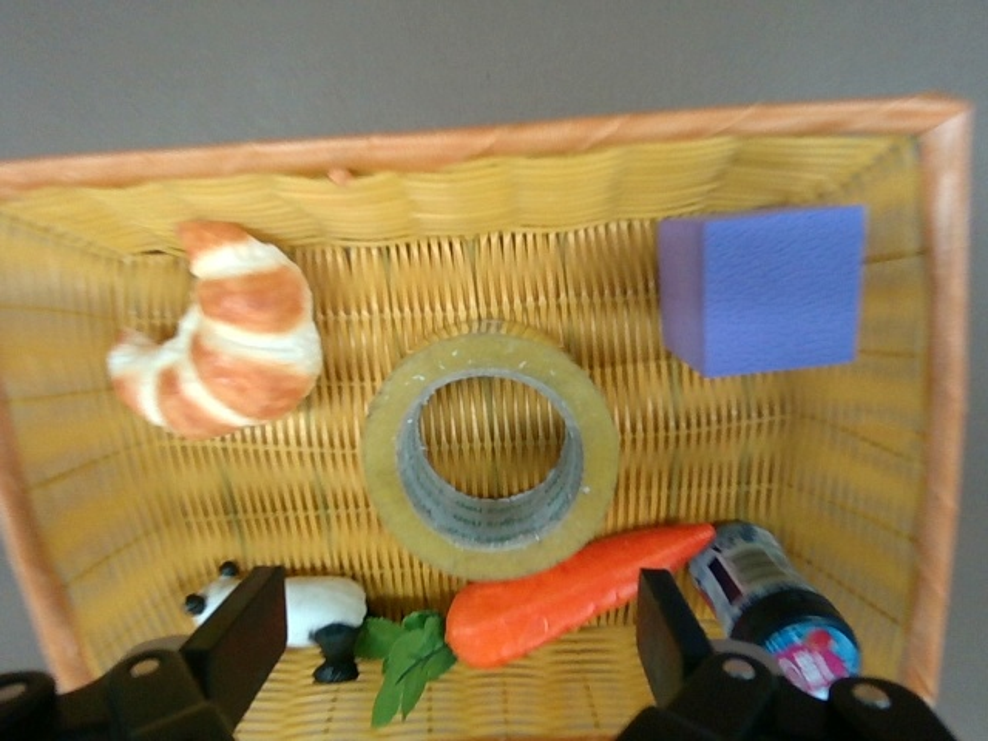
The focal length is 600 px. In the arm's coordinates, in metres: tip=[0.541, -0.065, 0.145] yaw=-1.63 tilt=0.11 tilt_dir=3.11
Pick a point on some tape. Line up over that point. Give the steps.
Tape: at (513, 536)
Where the gripper would land: (477, 443)
Error right in the image ≈ 0.017 m
Error up in the image ≈ -0.032 m
Image right, in the arm's axes = (cos(yaw), sin(yaw)) = (cos(-1.63), sin(-1.63)) = (-0.059, -0.998)
Image up, in the arm's axes = (-sin(yaw), cos(yaw)) = (0.998, -0.059)
Move = error right · image right + error up · image up = 0.017 · (-0.059, -0.998) + (-0.032) · (0.998, -0.059) = (-0.033, -0.015) m
Goal = tip + move = (0.541, -0.065) + (-0.033, -0.015) = (0.508, -0.080) m
Distance to move = √((-0.033)² + (-0.015)²) = 0.036 m
Lined up before the move (within 0.02 m)? 0.036 ≥ 0.02, so no
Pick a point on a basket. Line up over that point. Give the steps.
Basket: at (522, 224)
Where the gripper would land: (477, 443)
Error right in the image ≈ 0.024 m
Error up in the image ≈ 0.109 m
Image right, in the arm's axes = (cos(yaw), sin(yaw)) = (cos(-1.63), sin(-1.63)) = (-0.059, -0.998)
Image up, in the arm's axes = (-sin(yaw), cos(yaw)) = (0.998, -0.059)
Move = error right · image right + error up · image up = 0.024 · (-0.059, -0.998) + 0.109 · (0.998, -0.059) = (0.107, -0.030) m
Goal = tip + move = (0.541, -0.065) + (0.107, -0.030) = (0.648, -0.095) m
Distance to move = √(0.107² + (-0.030)²) = 0.111 m
Lined up before the move (within 0.02 m)? 0.111 ≥ 0.02, so no
